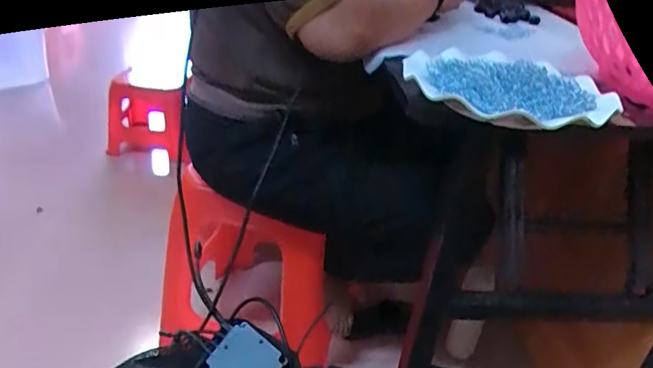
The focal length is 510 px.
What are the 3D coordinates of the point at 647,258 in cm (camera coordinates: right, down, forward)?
(39.6, 9.2, 62.5)

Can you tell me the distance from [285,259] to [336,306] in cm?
14.0

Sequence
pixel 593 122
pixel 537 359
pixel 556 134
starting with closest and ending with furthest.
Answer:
pixel 593 122 < pixel 556 134 < pixel 537 359

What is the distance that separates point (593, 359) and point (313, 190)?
68.8 centimetres

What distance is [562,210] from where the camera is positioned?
585mm

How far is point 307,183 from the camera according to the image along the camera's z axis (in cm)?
75.2

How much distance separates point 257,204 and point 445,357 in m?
0.721

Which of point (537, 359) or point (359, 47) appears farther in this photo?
point (537, 359)

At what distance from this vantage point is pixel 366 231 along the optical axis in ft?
2.726

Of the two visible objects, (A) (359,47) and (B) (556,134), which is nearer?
(B) (556,134)

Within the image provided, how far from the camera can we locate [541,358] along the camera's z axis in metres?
1.095

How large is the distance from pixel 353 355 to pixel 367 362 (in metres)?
0.035

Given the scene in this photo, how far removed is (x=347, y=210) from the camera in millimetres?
808

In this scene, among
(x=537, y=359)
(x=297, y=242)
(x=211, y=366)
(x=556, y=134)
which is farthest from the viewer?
(x=537, y=359)

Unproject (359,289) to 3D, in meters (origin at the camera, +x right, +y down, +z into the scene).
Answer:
(0.061, 0.196, 0.939)

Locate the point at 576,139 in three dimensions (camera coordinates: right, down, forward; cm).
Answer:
(27.6, -5.0, 56.1)

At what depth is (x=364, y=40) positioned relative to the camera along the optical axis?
0.634 meters

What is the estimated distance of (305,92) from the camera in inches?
26.39

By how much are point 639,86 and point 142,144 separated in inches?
72.71

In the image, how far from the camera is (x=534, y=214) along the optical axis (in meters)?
0.587

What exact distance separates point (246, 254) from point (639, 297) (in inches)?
37.42

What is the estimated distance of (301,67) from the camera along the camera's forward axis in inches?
24.48

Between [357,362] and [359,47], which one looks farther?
[357,362]
